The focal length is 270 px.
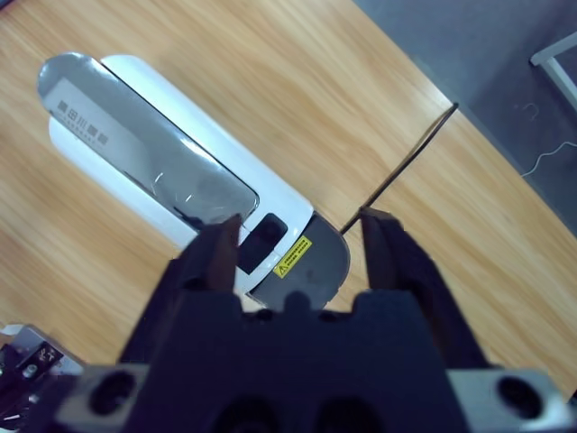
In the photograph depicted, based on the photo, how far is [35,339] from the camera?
373 millimetres

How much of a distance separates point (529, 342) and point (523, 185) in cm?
29.4

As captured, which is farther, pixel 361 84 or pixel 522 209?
pixel 522 209

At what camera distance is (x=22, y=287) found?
0.377 m

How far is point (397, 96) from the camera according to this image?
436mm

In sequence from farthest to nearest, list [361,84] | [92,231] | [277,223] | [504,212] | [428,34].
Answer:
[428,34]
[504,212]
[361,84]
[92,231]
[277,223]

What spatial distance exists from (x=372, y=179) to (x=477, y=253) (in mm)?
231

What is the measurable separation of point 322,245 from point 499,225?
39.6 centimetres

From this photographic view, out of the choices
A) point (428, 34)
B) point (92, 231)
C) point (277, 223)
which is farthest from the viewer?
point (428, 34)

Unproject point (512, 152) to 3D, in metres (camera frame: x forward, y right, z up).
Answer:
(1.303, 1.066, 0.381)

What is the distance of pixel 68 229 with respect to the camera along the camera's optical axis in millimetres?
382

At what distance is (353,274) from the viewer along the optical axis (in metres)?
0.441

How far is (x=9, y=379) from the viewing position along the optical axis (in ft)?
1.112

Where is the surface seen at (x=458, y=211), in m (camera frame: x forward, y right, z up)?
(0.459, 0.279, 0.031)

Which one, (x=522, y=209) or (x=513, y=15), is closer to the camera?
(x=522, y=209)

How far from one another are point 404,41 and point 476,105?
1.489ft

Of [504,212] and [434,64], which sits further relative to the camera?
[434,64]

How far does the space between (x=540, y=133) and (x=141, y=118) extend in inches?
71.04

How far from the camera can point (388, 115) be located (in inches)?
17.15

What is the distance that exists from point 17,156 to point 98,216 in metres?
0.141

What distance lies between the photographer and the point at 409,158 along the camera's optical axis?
439mm

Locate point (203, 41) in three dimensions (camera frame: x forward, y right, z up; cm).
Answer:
(39.5, -13.8, 27.9)

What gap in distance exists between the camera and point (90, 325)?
0.392 meters
